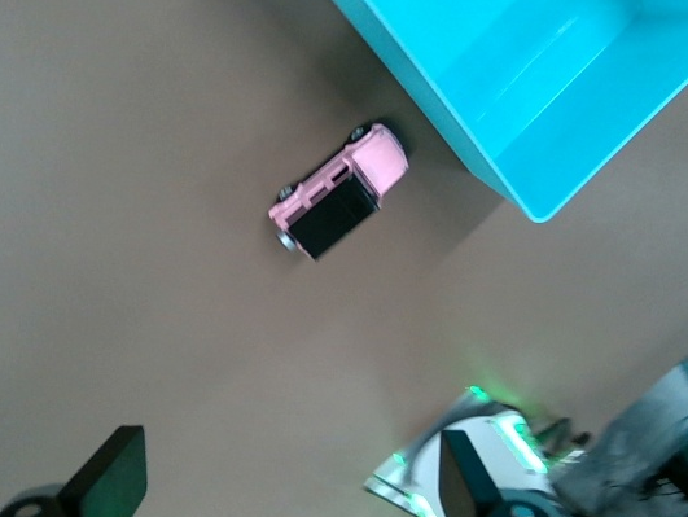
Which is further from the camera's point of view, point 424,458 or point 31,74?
point 424,458

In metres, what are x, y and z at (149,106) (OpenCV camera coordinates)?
(-0.149, -0.116, 0.376)

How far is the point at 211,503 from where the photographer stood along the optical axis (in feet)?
1.866

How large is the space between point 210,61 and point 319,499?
518mm

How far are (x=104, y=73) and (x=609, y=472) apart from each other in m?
0.896

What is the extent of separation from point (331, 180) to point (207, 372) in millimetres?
229

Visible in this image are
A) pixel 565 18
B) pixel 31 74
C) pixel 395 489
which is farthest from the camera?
pixel 395 489

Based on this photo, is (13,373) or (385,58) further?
(13,373)

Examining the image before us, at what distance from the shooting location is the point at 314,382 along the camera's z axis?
0.541 m

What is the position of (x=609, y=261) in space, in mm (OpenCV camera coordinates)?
(317, 3, 606)

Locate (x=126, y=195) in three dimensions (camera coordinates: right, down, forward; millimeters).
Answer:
(-176, -51, 398)

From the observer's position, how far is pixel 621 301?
643 mm

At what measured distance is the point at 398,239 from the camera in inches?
19.63

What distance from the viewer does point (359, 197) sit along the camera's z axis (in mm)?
423

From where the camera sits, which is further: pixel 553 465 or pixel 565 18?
pixel 553 465

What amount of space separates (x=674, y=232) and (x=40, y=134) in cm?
68.2

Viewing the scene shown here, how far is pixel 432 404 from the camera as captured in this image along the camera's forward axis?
61.4 cm

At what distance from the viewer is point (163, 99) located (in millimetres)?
378

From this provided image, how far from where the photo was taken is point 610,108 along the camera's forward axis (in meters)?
0.433

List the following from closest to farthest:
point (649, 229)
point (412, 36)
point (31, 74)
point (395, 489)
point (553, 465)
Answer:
point (31, 74)
point (412, 36)
point (649, 229)
point (395, 489)
point (553, 465)

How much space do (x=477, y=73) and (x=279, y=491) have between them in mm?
507

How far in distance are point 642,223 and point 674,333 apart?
0.215 m

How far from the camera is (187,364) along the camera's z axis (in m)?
0.482
